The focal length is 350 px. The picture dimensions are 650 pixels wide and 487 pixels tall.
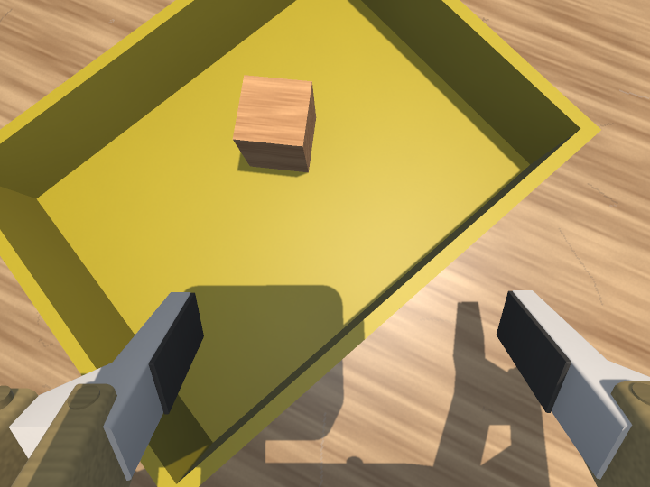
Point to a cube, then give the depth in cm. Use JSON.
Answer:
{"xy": [275, 123], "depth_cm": 10.3}

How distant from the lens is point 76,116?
10.9 cm

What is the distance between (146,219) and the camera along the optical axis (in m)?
0.121

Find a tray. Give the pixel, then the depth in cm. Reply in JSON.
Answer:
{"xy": [266, 242], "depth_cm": 11.8}

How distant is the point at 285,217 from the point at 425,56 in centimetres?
7.6

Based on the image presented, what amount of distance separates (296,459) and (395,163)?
0.102 m

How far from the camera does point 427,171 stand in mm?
120

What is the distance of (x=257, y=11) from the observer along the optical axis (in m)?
0.125

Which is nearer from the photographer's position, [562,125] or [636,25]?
[562,125]

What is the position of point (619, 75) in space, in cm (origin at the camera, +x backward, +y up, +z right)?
(-12.7, 6.1, 10.7)

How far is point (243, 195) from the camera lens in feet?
0.398

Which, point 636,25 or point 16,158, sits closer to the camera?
point 16,158

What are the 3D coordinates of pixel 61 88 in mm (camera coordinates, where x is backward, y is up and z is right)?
(-102, 45, -77)

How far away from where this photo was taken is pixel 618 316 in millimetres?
113

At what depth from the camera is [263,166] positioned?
0.121 metres

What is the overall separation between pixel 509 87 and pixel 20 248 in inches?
5.82

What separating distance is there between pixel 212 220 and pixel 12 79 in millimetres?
100

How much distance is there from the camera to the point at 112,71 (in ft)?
0.347
